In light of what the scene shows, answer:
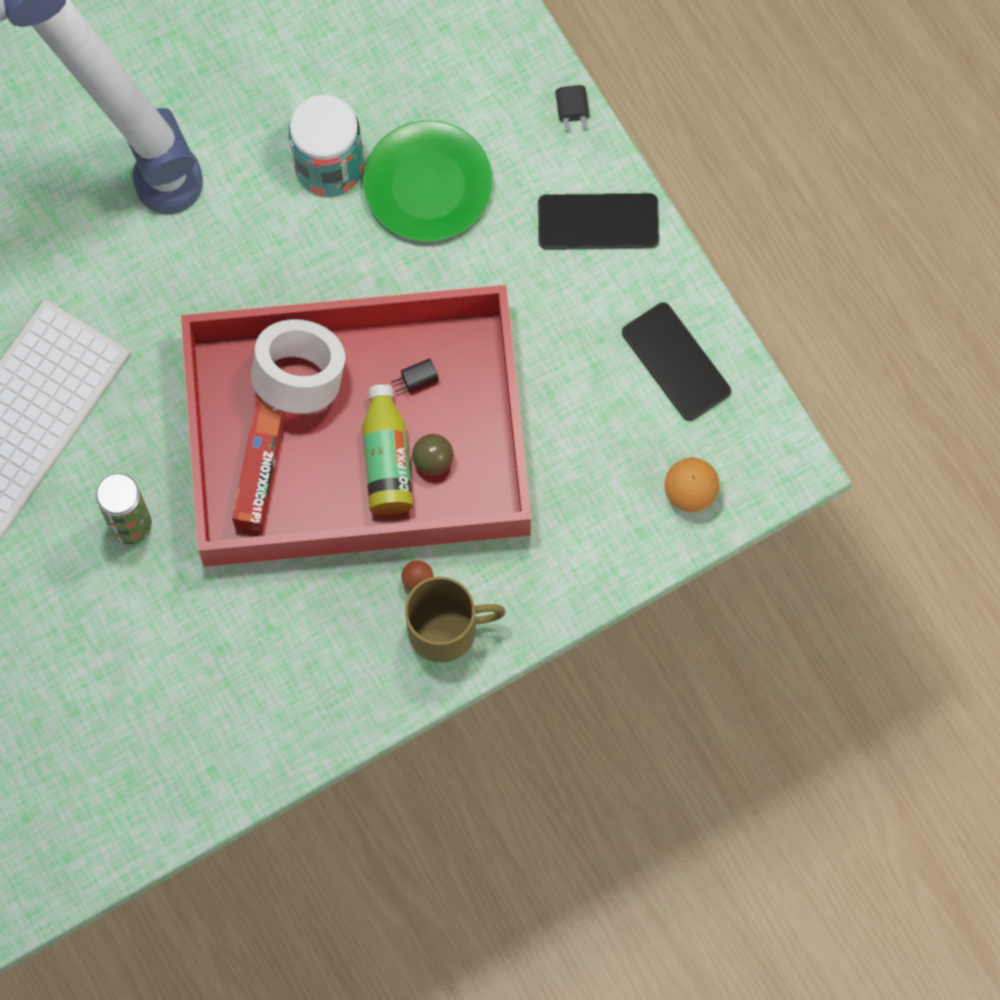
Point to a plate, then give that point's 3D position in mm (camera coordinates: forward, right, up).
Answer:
[427,180], at (3911, -91, 403)

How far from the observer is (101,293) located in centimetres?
387.5

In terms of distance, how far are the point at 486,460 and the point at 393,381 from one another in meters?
0.151

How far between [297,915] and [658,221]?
1130 millimetres

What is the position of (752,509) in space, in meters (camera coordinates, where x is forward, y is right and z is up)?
(3.792, 0.309, -0.012)

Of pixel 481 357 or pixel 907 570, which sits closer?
pixel 481 357

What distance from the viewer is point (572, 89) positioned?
3.923 meters

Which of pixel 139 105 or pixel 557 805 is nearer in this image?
pixel 139 105

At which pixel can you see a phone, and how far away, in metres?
(598, 221), 3.890 metres

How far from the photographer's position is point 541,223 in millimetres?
3890

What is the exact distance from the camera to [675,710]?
173.21 inches

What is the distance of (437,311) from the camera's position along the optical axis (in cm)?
383.6

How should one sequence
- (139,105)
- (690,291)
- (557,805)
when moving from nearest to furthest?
(139,105) < (690,291) < (557,805)

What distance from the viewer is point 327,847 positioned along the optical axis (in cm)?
434.6

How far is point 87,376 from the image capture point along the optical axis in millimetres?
3826

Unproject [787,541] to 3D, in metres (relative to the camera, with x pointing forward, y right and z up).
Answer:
(4.469, 0.414, -0.060)

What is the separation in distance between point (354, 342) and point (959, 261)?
1144 mm

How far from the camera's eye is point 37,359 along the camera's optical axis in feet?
12.574

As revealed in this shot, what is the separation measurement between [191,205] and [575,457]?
58.4 centimetres
